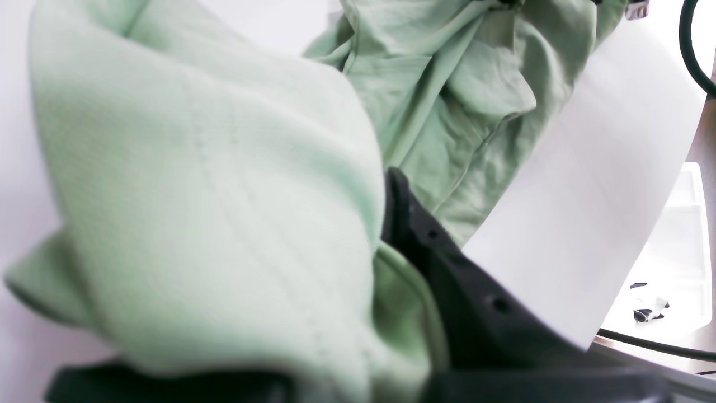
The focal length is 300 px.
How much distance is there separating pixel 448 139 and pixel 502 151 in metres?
0.046

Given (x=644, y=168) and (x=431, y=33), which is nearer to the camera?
(x=431, y=33)

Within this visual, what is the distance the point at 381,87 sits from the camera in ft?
0.616

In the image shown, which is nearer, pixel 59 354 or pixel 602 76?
pixel 59 354

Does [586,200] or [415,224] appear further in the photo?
[586,200]

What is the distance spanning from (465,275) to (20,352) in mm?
259

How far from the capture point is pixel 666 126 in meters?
0.278

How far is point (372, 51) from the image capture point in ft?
0.621

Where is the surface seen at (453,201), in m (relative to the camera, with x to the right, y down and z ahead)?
(0.058, -0.002, 0.198)

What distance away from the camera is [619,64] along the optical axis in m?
0.275

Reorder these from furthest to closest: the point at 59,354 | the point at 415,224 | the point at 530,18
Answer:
1. the point at 530,18
2. the point at 59,354
3. the point at 415,224

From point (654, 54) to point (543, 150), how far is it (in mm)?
165

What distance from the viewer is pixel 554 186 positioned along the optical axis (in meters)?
0.248

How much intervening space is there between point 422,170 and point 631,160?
0.702 ft

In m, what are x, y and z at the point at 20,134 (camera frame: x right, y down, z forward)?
(-0.213, -0.044, 0.184)

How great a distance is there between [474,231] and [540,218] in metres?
0.069

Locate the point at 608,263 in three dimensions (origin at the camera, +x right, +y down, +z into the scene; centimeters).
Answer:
(20.5, 5.0, 25.3)

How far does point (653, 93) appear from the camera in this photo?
279 mm

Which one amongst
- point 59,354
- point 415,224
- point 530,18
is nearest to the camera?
point 415,224

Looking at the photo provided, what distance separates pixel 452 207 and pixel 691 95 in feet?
0.966

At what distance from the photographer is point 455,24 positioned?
20.3cm

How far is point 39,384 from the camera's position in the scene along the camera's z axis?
0.174 meters

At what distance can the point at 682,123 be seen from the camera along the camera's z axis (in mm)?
282
